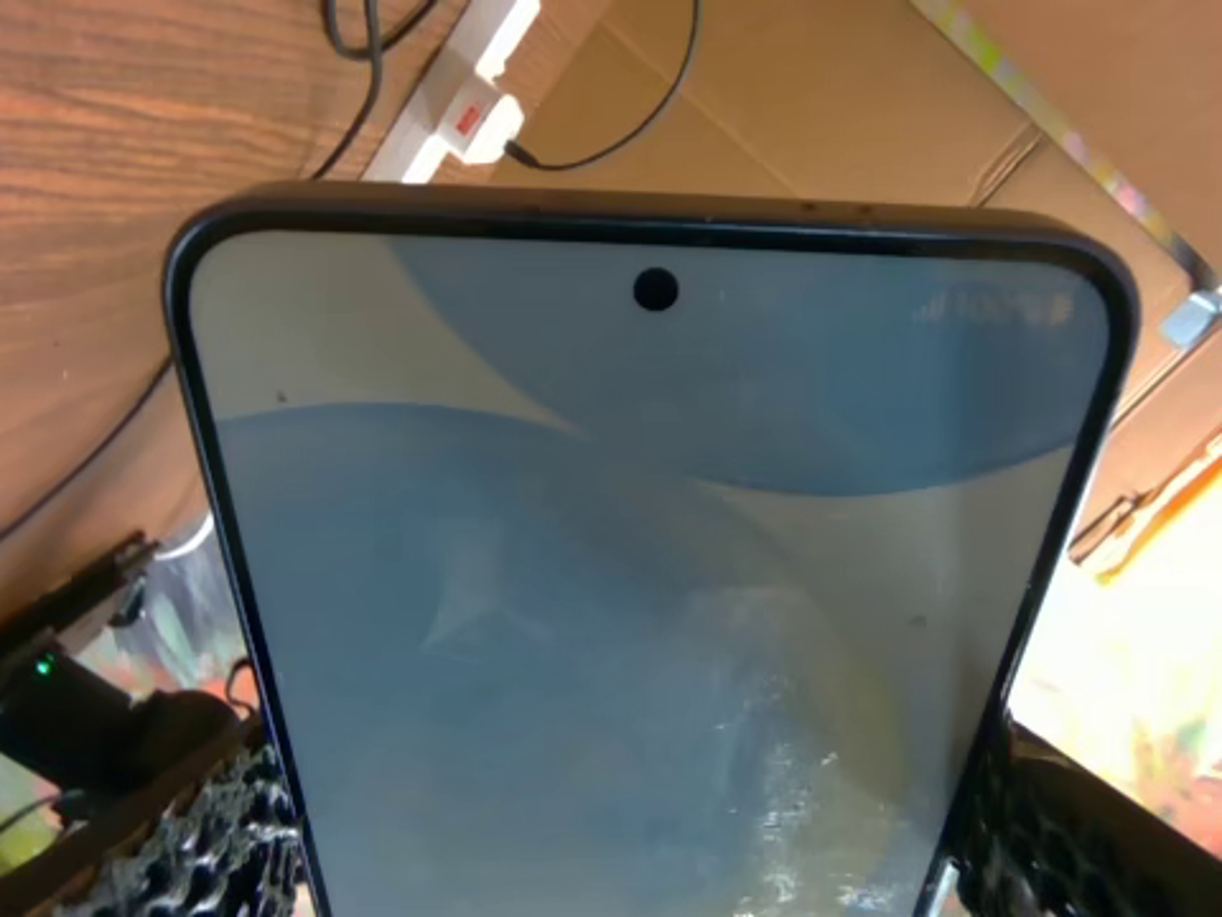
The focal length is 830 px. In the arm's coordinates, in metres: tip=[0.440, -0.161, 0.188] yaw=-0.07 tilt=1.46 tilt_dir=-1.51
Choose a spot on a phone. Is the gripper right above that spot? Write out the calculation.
Phone: at (650, 447)
Spot straight below the gripper: (635, 752)
Gap right in the image ~ 0.033 m
Gap up in the image ~ 0.013 m
Image right, in the arm's axes = (cos(yaw), sin(yaw)) = (cos(-0.07), sin(-0.07)) = (0.998, -0.070)
Image up, in the arm's axes = (-sin(yaw), cos(yaw)) = (0.070, 0.998)
Move = gap right * image right + gap up * image up = 0.033 * (0.998, -0.070) + 0.013 * (0.070, 0.998) = (0.034, 0.011) m
Target = tip + move = (0.440, -0.161) + (0.034, 0.011) = (0.474, -0.150) m
Distance to move = sqrt(0.034**2 + 0.011**2) = 0.036 m
Lined up (within 0.02 m)? 0.036 >= 0.02, so no
